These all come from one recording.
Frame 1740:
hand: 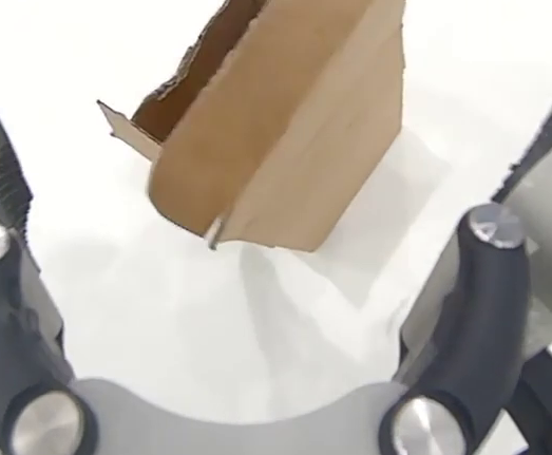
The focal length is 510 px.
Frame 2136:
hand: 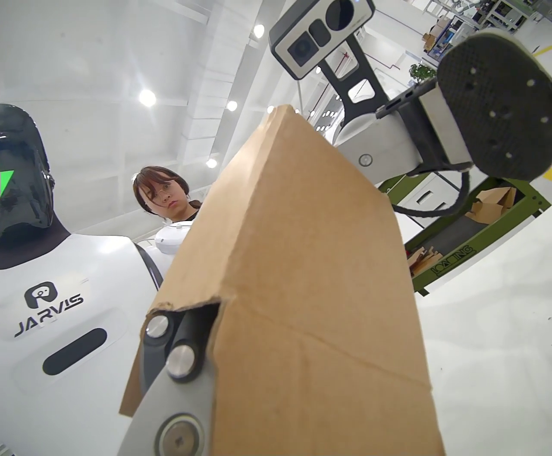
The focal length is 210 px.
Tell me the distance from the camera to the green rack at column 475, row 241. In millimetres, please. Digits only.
593

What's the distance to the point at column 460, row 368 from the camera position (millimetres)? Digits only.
284

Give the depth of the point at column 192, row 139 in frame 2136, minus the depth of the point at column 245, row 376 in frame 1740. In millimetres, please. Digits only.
3910

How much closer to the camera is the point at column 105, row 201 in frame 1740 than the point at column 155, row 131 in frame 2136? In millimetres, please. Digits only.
3465

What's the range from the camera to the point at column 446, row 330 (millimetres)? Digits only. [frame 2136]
354

